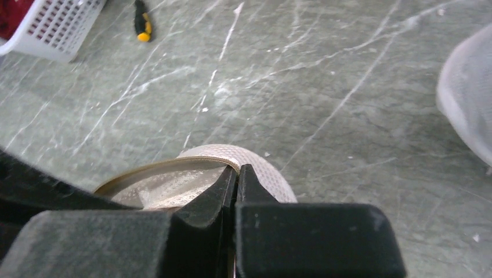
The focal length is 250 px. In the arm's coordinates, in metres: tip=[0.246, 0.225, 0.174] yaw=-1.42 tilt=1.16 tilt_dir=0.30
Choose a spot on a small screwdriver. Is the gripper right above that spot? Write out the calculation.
Small screwdriver: pixel (142, 21)
Where the gripper would land: (291, 187)
Gap right in the picture ≈ -0.223 m
Gap up in the picture ≈ 0.268 m
Picture right, in the arm's axes = (cos(yaw), sin(yaw)) = (cos(-1.42), sin(-1.42)) = (0.150, -0.989)
Picture up, in the arm's axes = (-sin(yaw), cos(yaw)) = (0.989, 0.150)
Move = gap right × picture right + gap up × picture up = -0.223 × (0.150, -0.989) + 0.268 × (0.989, 0.150) = (0.232, 0.261) m
Goal = tip + move = (0.246, 0.225) + (0.232, 0.261) = (0.478, 0.486) m
Distance to move = √(0.232² + 0.261²) = 0.349 m
Lined up (within 0.02 m)? 0.349 ≥ 0.02, so no
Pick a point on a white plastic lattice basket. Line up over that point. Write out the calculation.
White plastic lattice basket: pixel (50, 34)
Where the gripper would land: (291, 187)
Gap right in the picture ≈ -0.362 m
Gap up in the picture ≈ 0.245 m
Picture right, in the arm's axes = (cos(yaw), sin(yaw)) = (cos(-1.42), sin(-1.42)) = (0.150, -0.989)
Picture up, in the arm's axes = (-sin(yaw), cos(yaw)) = (0.989, 0.150)
Move = gap right × picture right + gap up × picture up = -0.362 × (0.150, -0.989) + 0.245 × (0.989, 0.150) = (0.188, 0.395) m
Goal = tip + move = (0.246, 0.225) + (0.188, 0.395) = (0.434, 0.620) m
Distance to move = √(0.188² + 0.395²) = 0.437 m
Lined up already (within 0.02 m)? 0.437 ≥ 0.02, so no
